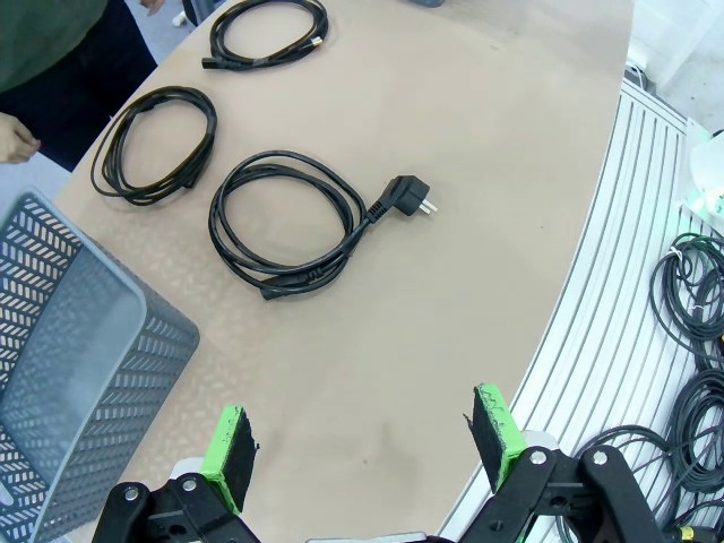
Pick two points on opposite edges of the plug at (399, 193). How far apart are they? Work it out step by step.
Actual span ≈ 3.5 cm
Edge pixels: (397, 178), (402, 212)
Span in the image = √((402 - 397)² + (212 - 178)²) = 34 px
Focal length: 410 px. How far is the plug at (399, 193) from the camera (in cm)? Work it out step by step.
Depth = focal length × actual span / span in the image = 410 × 3.5 / 34 = 42.2 cm
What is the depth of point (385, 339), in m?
0.384
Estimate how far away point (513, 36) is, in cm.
48.6
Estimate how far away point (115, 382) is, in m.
0.262
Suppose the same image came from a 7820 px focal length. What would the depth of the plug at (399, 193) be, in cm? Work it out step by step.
Depth = focal length × actual span / span in the image = 7820 × 3.5 / 34 = 805.0 cm
